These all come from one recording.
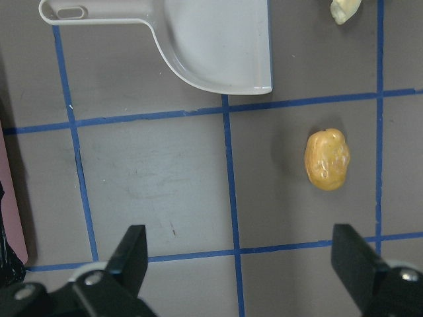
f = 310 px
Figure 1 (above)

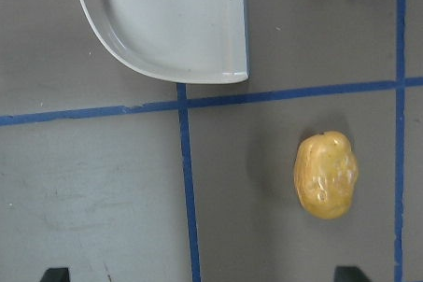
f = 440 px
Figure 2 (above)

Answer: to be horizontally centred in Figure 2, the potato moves left.
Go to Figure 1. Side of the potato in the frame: right.
